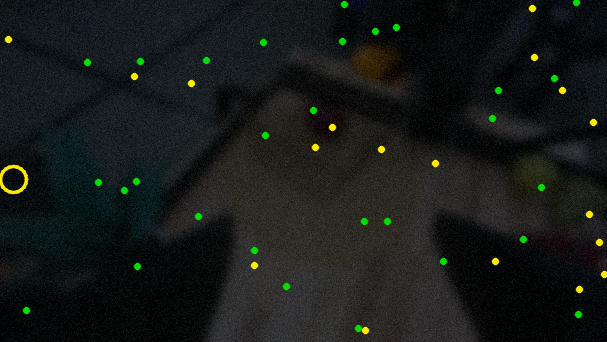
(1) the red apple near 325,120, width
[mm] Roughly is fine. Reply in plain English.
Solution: About 85 millimetres across.
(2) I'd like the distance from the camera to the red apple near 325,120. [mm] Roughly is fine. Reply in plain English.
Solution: Somewhere near 612 millimetres.
